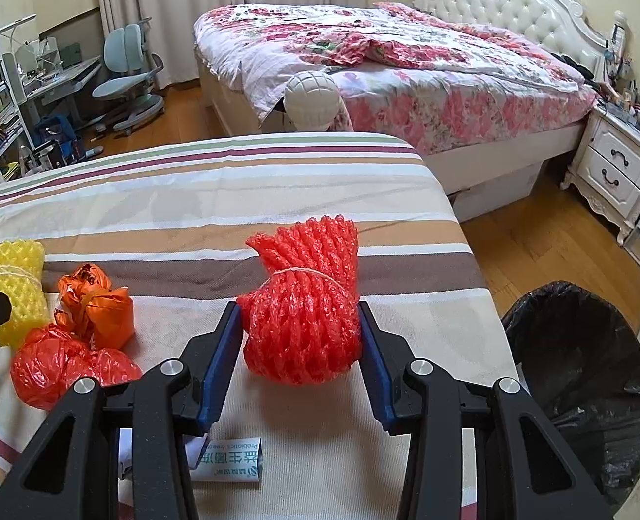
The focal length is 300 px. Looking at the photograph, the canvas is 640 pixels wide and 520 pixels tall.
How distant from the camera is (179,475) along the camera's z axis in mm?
44

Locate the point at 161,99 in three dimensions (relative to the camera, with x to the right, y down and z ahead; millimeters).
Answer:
(-1186, -1193, 1822)

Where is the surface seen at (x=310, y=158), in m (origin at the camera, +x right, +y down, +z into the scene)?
(-0.007, -0.089, 0.256)

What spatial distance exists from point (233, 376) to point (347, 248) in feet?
0.266

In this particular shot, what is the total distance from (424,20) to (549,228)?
4.967ft

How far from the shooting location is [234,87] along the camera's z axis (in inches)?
21.32

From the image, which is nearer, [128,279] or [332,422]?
[332,422]

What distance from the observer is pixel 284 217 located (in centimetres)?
20.6

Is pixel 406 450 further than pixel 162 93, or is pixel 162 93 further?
pixel 162 93

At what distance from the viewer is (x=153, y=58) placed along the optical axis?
5.153ft

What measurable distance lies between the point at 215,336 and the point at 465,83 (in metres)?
0.750

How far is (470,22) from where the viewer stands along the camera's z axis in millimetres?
1552

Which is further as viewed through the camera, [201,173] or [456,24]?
[456,24]

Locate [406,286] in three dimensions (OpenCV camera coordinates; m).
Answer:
(0.051, 0.016, 0.172)

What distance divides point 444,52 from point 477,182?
43.0cm

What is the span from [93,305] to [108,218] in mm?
124

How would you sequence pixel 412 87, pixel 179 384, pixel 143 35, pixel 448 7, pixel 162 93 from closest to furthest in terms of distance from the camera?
pixel 179 384, pixel 412 87, pixel 143 35, pixel 448 7, pixel 162 93

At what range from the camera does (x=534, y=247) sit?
1029 mm

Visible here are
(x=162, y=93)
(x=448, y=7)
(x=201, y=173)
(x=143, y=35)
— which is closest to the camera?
(x=201, y=173)

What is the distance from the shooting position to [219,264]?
0.177m

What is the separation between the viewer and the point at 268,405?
126 mm

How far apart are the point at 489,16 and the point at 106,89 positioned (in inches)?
110.32

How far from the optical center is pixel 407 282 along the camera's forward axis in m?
0.173
